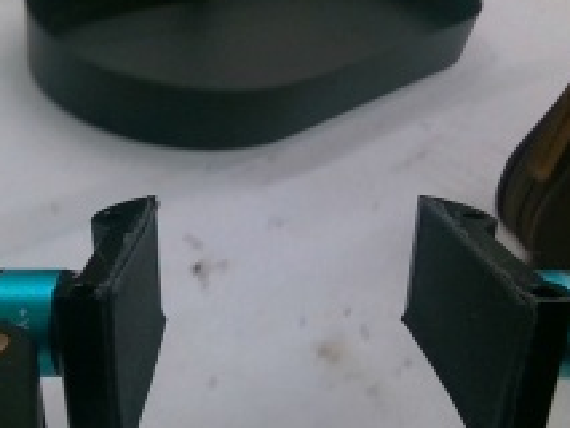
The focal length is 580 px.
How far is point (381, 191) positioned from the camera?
0.256 m

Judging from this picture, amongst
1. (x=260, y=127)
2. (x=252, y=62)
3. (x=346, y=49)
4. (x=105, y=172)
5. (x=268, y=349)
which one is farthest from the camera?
(x=346, y=49)

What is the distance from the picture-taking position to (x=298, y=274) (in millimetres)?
206

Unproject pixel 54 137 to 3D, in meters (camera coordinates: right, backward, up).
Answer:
(-0.095, -0.234, 0.031)

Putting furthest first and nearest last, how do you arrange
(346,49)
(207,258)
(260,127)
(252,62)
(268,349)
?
(346,49)
(252,62)
(260,127)
(207,258)
(268,349)

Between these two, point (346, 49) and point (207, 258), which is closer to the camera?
point (207, 258)

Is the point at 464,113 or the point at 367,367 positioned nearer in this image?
the point at 367,367

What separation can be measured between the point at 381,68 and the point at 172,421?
8.30 inches

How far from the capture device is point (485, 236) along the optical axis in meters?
0.092

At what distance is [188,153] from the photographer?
0.804 feet

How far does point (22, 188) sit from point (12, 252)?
33mm

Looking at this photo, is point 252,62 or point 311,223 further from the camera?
point 252,62

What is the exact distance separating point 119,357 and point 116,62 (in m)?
0.243

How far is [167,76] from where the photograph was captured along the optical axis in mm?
287

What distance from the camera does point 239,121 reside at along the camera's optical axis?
244 mm

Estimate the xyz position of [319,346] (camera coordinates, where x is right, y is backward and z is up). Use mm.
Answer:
(11, -184, -42)

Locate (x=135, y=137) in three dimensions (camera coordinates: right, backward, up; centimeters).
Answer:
(-6.3, -24.2, 3.2)

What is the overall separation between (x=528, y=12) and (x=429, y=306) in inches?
17.65

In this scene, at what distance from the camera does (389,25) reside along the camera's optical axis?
15.74 inches

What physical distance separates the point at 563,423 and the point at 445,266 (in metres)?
0.120

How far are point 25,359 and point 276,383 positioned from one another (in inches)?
4.66

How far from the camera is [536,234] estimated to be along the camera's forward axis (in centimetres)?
20.9

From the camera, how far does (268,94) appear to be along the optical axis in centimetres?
24.3
